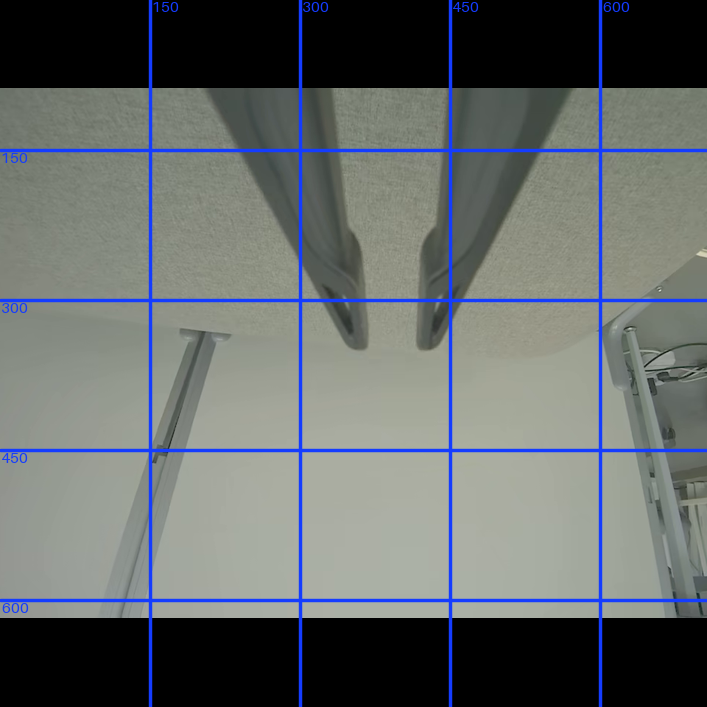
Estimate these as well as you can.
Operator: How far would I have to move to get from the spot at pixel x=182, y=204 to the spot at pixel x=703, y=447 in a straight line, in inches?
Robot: About 118.3 inches apart.
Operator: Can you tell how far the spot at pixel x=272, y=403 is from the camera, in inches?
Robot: Looks like 29.8 inches.
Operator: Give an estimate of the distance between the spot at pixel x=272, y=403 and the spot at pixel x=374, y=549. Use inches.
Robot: The distance is about 13.6 inches.
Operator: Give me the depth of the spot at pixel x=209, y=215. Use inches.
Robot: Somewhere near 11.9 inches.
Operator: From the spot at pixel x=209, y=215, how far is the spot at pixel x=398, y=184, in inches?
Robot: Estimated: 6.1 inches.
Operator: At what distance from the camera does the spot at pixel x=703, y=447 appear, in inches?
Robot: Around 80.1 inches.
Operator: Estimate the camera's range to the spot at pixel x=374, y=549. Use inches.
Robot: 25.5 inches from the camera.
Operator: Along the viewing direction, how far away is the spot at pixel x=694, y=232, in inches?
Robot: Somewhere near 11.0 inches.
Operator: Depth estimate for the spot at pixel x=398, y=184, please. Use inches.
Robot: That's 10.3 inches.
